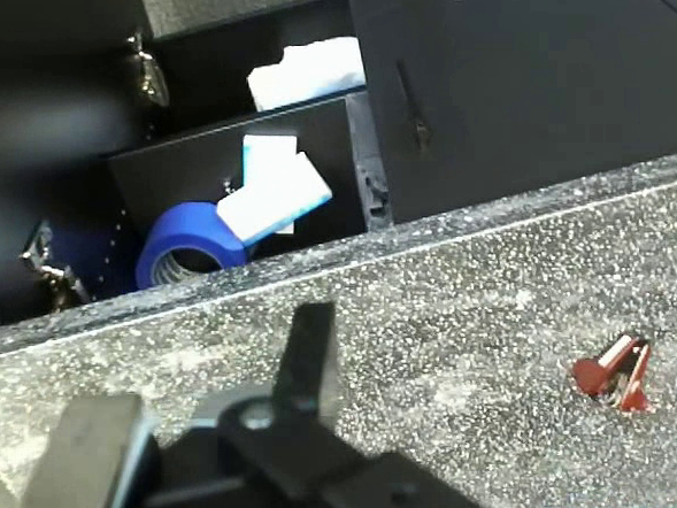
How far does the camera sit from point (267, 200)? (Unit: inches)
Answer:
37.4
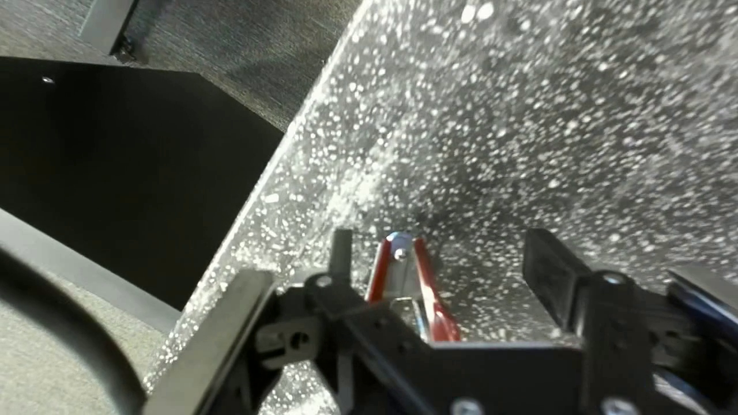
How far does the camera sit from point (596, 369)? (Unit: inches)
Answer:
3.3
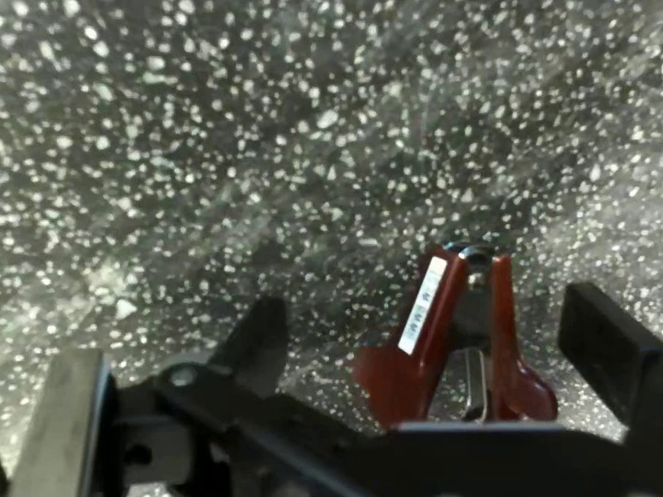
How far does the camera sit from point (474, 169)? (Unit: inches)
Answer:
5.8
